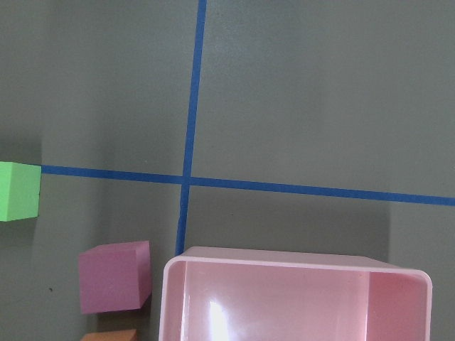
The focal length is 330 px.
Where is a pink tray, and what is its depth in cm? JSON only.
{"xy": [298, 284], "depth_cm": 40.3}
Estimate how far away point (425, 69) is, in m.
0.422
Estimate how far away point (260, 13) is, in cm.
41.6
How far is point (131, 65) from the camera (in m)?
0.408
